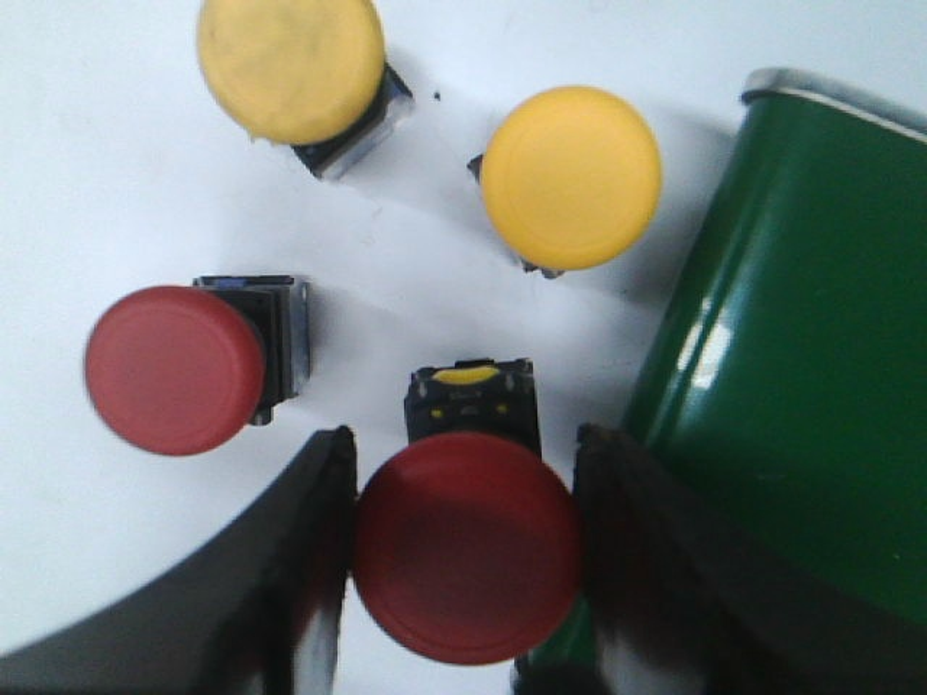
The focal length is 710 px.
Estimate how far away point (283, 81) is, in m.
0.149
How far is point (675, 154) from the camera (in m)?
0.225
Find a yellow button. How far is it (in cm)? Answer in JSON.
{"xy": [571, 162], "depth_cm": 15.0}
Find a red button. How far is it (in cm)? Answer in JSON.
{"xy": [175, 358], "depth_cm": 15.4}
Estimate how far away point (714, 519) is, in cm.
9.0
